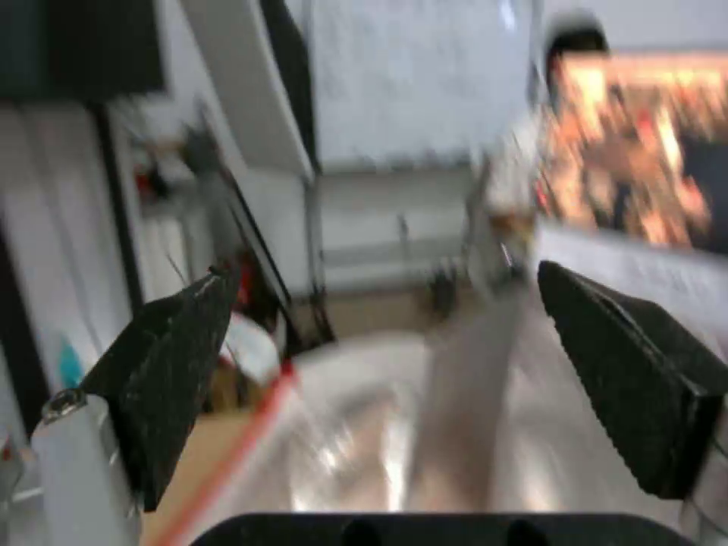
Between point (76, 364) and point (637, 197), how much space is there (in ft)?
4.807

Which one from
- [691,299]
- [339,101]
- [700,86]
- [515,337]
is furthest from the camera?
[339,101]

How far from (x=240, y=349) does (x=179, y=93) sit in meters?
1.461

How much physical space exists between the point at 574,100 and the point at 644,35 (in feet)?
8.457

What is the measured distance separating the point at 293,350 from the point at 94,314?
1.231m

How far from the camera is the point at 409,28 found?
2413mm

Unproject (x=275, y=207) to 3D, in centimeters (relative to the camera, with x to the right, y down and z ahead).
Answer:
(-67.5, -36.1, 278.0)

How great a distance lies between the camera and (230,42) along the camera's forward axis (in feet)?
4.506

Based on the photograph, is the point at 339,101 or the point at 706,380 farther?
the point at 339,101

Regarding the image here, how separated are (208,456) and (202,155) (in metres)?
2.015

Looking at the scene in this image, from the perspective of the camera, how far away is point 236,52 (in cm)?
138.7

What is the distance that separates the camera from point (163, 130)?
2.421 metres

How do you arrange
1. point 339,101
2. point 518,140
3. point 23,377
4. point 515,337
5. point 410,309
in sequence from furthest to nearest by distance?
point 410,309, point 339,101, point 518,140, point 23,377, point 515,337

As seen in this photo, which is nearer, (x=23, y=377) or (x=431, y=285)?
(x=23, y=377)

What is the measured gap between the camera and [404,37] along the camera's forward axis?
7.946 feet

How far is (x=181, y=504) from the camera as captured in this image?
512 millimetres

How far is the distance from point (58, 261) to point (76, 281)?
79mm

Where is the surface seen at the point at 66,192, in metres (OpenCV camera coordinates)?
(-0.746, -0.148, 0.913)

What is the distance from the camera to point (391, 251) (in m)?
3.032

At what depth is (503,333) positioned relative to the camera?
0.314 m

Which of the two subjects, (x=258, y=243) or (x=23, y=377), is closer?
(x=23, y=377)

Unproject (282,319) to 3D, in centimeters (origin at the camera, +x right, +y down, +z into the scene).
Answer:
(-52.6, 23.0, 234.8)

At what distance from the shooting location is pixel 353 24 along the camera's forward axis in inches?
91.77
